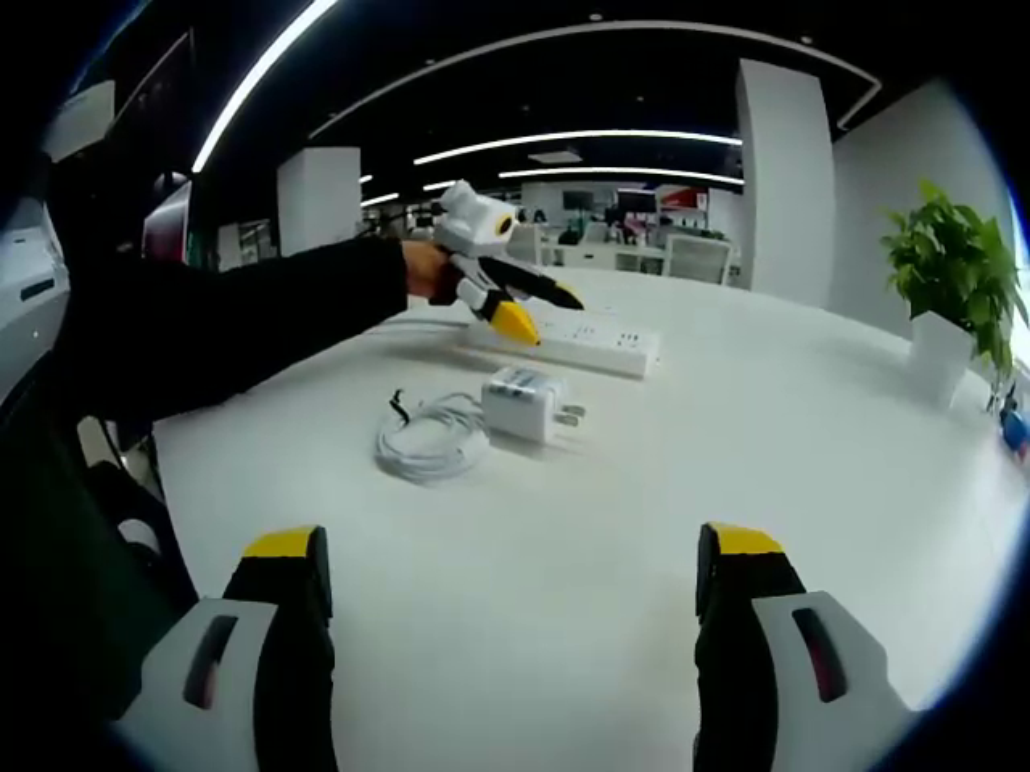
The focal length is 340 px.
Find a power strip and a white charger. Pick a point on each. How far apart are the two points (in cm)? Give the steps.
Power strip: pixel (581, 338), depth ≈ 33.0 cm
White charger: pixel (523, 402), depth ≈ 21.0 cm
Difference across the image ≈ 8.3 cm
Depth difference = 33.0 - 21.0 = 12.0 cm
Total distance = sqrt(difference across the image^2 + depth difference^2) = sqrt(8.3^2 + 12.0^2) = 14.6 cm
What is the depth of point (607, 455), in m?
0.21
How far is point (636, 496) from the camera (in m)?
0.17
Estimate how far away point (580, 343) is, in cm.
32.8
